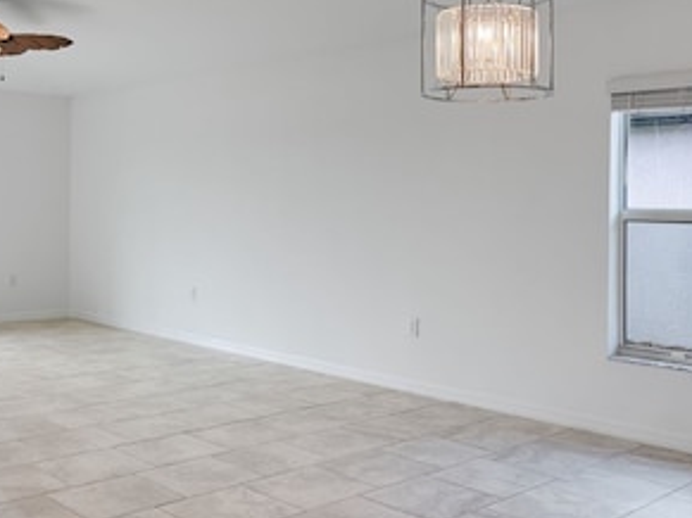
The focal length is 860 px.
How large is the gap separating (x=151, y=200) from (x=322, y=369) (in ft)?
8.76

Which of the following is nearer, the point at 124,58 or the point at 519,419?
the point at 519,419

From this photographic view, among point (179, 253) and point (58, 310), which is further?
point (58, 310)

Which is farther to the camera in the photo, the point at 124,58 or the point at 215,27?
the point at 124,58

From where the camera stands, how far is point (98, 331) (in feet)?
27.1

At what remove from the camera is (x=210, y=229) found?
7403 millimetres

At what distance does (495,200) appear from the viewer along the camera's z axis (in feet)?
17.4

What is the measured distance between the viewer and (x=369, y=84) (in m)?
6.01

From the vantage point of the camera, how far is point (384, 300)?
19.8 feet

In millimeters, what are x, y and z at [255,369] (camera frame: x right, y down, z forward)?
(-691, 828, 6572)

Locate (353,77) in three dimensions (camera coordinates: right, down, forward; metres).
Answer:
(0.05, -1.31, 6.11)

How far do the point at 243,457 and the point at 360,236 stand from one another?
2.20 meters

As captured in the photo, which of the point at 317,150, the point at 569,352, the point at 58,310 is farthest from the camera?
the point at 58,310

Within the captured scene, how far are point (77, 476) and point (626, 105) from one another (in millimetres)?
3415

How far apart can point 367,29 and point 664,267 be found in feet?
7.71

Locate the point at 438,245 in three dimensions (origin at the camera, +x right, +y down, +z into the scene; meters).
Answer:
(0.60, -0.09, 5.65)

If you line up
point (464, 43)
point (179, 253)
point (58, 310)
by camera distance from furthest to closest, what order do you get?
1. point (58, 310)
2. point (179, 253)
3. point (464, 43)

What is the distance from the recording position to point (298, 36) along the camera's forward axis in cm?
582

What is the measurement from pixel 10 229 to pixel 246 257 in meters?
3.17

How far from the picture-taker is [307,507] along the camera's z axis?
12.2ft

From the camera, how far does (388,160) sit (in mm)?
5925

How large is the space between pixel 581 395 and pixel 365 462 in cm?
142

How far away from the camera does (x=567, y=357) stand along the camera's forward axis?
16.6 feet
